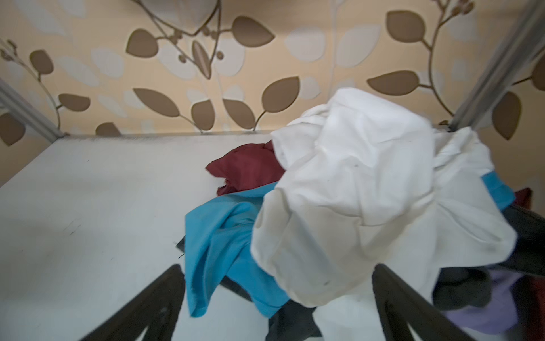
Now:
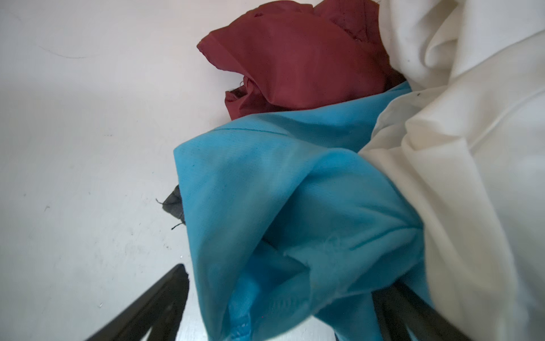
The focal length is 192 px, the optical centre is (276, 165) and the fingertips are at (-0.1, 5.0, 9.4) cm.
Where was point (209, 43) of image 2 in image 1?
[210, 166]
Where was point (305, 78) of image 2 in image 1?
[253, 176]
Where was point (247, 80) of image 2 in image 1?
[226, 180]
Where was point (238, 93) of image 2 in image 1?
[223, 187]
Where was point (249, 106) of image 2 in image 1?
[226, 192]
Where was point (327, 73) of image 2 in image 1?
[263, 172]
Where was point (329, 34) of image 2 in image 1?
[265, 155]
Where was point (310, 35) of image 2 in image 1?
[256, 157]
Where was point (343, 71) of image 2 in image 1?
[270, 171]
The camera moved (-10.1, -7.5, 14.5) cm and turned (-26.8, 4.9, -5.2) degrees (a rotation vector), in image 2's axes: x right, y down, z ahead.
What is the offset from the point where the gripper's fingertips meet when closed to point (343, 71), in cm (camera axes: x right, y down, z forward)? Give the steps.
In image 1: (270, 171)
Lens distortion: small
Corrected for the turn = (270, 171) rotated by (26.8, -4.9, 5.2) degrees = (256, 74)
Shift in x = 256 - 343 = -87 px
Pixels from centre = 256 - 276 = -20 px
Depth = (focal length × move right - pixels from centre × move ahead) / shift = (192 × (-10.1) - (-20) × 14.5) / (-87) = (-1939.2 - (-290)) / (-87) = -1649.2 / (-87) = 19.0 cm
Right of the camera ≈ 6.6 cm
Down from the camera ≈ -8.8 cm
Offset = (right, down, depth) - fingertips = (6.6, -8.8, 19.0) - (-0.1, 5.0, 9.4) = (6.7, -13.8, 9.6) cm
If I closed now, would that point be between the fingertips? no
